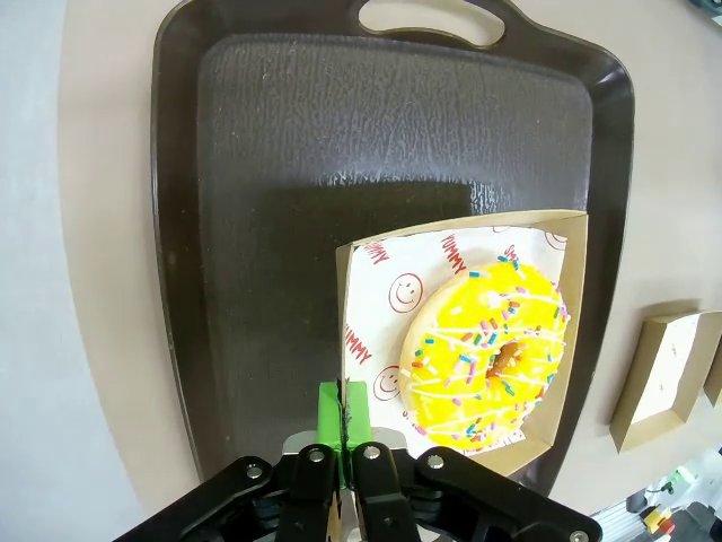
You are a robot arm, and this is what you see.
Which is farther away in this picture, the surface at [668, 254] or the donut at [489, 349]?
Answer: The surface at [668, 254]
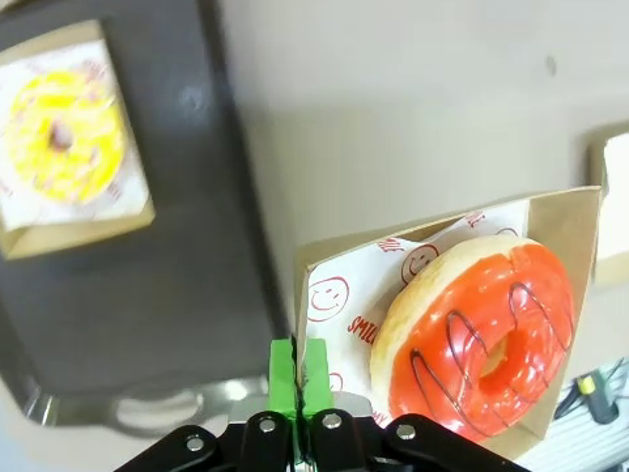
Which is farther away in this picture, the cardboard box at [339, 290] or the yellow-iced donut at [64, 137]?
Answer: The yellow-iced donut
